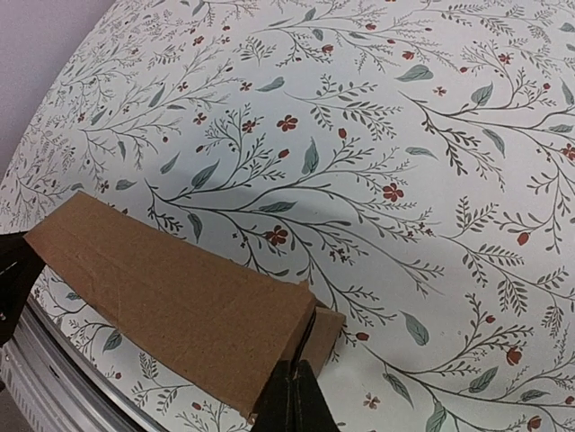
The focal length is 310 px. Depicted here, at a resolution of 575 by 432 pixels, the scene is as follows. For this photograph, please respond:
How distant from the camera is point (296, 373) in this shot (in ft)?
0.270

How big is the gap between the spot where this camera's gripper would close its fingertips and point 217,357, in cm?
2.7

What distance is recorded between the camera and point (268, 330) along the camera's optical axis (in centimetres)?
10.3

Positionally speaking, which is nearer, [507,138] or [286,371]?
[286,371]

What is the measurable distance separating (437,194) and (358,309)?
0.096 meters

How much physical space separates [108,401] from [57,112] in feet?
1.494

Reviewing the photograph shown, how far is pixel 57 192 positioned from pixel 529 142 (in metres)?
0.517

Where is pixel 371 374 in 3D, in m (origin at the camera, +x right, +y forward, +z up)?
(0.053, 0.173, -0.103)

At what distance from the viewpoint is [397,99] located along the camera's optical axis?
228 mm

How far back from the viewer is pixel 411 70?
0.766 feet

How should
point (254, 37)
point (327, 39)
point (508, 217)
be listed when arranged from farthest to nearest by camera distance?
point (254, 37) → point (327, 39) → point (508, 217)

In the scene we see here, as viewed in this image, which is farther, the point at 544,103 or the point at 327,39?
the point at 327,39

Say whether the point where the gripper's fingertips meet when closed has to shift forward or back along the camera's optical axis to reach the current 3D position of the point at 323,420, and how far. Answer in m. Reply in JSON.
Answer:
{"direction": "back", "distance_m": 0.034}

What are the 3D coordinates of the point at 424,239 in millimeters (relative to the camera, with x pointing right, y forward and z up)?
(91, 191, -17)

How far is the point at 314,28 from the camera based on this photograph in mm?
281

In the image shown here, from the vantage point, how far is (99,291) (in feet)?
0.392

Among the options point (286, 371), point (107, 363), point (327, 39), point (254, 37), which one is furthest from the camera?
point (254, 37)

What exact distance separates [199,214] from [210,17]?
28.2 centimetres

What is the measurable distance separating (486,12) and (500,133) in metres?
0.165

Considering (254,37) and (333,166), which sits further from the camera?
(254,37)

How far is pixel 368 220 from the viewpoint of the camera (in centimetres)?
20.6

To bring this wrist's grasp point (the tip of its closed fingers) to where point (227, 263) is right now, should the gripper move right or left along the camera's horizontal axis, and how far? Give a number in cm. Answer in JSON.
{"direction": "left", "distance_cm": 2.6}

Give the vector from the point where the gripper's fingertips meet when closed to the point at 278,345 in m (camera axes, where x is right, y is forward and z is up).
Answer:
(-0.005, 0.006, 0.008)

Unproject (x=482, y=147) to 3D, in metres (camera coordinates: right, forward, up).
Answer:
(0.147, 0.196, 0.051)

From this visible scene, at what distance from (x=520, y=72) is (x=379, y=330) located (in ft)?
0.838

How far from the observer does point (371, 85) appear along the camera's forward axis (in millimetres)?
239

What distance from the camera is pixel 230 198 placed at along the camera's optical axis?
0.796 ft
